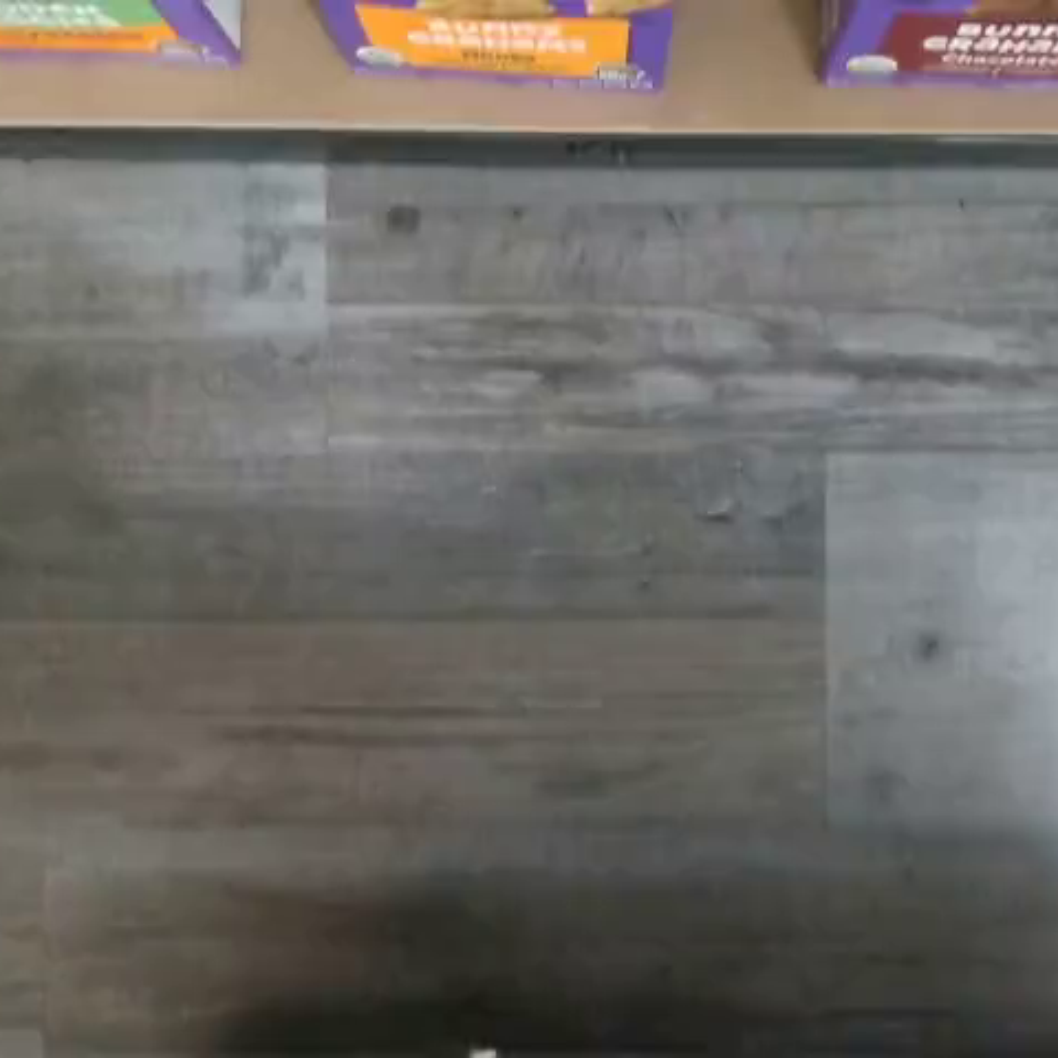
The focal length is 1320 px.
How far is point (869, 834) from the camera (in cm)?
66.0
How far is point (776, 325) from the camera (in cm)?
66.1
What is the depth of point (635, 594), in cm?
66.1
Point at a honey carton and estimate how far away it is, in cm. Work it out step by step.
Pixel: (558, 42)
Opposite edges: (338, 46), (668, 46)
Apparent size = 668 - 338 = 330 px
Physical size ~ 13.7 cm
Depth = focal length * physical size / apparent size = 1320 * 13.7 / 330 = 54.8 cm
